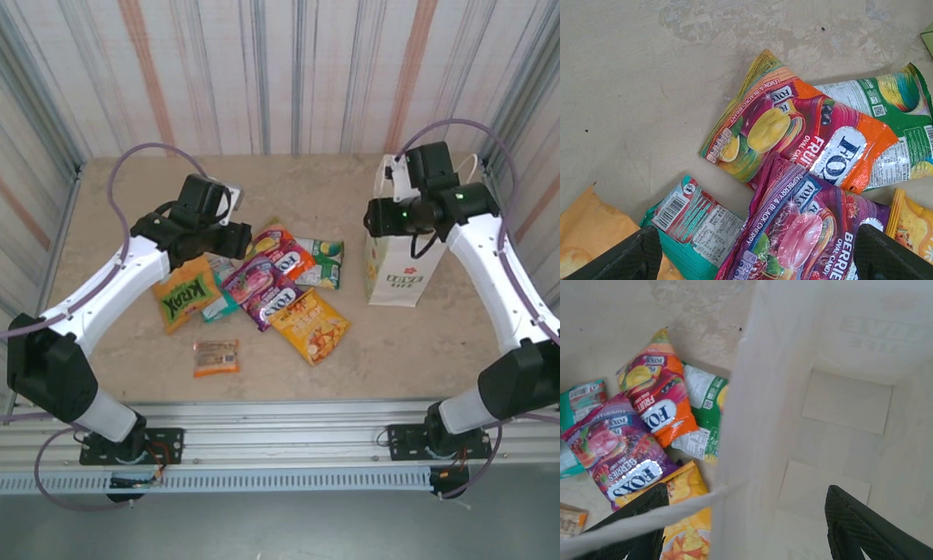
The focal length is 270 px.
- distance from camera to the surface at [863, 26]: 0.351 meters
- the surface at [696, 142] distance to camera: 0.300 meters
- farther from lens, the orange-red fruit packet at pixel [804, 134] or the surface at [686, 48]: the surface at [686, 48]
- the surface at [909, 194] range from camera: 0.291 meters
